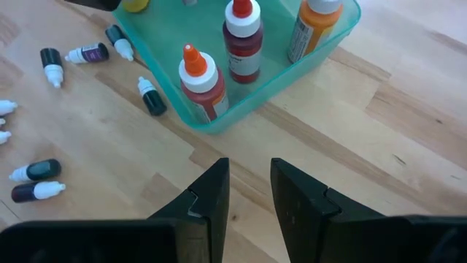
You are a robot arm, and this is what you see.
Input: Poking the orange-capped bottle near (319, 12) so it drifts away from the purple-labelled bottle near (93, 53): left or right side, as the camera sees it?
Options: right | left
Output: left
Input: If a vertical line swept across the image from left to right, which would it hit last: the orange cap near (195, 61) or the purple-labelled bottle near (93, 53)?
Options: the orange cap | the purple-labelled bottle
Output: the orange cap
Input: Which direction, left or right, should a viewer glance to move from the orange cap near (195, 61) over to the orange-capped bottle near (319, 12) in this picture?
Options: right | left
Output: right
